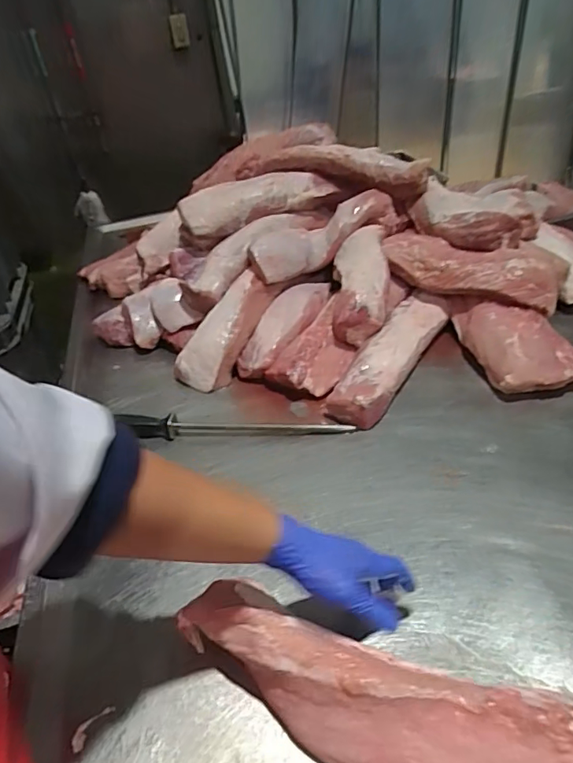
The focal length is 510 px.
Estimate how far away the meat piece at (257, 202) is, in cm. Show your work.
Edge pixels: (181, 224), (322, 177)
Physical size ≈ 32.7 cm
Apparent size = √((322 − 181)² + (224 − 177)²) = 149 px
Depth = focal length × physical size ÷ apparent size = 510 × 32.7 ÷ 149 = 111.9 cm
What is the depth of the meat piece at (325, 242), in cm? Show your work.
Edge pixels: (253, 267), (393, 206)
Physical size ≈ 32.3 cm
Apparent size = √((393 − 253)² + (267 − 206)²) = 153 px
Depth = focal length × physical size ÷ apparent size = 510 × 32.3 ÷ 153 = 107.7 cm
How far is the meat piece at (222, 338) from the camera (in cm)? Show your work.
Edge pixels: (255, 273), (190, 387)
Physical size ≈ 25.6 cm
Apparent size = √((255 − 190)² + (387 − 273)²) = 131 px
Depth = focal length × physical size ÷ apparent size = 510 × 25.6 ÷ 131 = 99.7 cm
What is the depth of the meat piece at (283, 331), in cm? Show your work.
Edge pixels: (327, 283), (240, 377)
Physical size ≈ 25.5 cm
Apparent size = √((327 − 240)² + (377 − 283)²) = 128 px
Depth = focal length × physical size ÷ apparent size = 510 × 25.5 ÷ 128 = 101.6 cm
